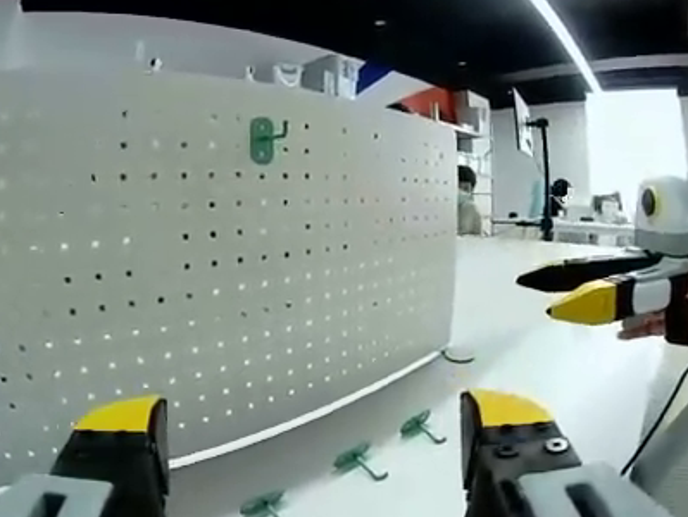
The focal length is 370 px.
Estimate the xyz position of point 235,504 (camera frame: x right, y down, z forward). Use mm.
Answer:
(-89, 221, 260)

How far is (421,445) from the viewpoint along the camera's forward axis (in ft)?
1.157

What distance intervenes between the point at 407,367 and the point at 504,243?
147.3 cm

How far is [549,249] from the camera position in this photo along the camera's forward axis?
1.611 m

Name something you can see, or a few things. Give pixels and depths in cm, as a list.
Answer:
- white pegboard [168,274]: 27.7 cm

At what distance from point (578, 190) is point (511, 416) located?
575.7cm

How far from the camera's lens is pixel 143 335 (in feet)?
0.880

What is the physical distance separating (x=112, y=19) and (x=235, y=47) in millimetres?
1085

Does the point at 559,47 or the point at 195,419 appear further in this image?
the point at 559,47

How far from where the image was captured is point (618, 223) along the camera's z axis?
9.758 ft

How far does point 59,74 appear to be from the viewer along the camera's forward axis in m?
0.187

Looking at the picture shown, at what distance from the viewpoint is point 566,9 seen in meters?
2.524

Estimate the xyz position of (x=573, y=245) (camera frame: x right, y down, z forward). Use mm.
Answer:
(1239, -44, 1685)

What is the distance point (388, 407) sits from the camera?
433 mm

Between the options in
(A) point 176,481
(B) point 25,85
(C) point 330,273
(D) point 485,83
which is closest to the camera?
(B) point 25,85

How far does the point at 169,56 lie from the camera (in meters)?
2.256

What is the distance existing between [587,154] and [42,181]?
5913mm

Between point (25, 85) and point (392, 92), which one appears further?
point (392, 92)
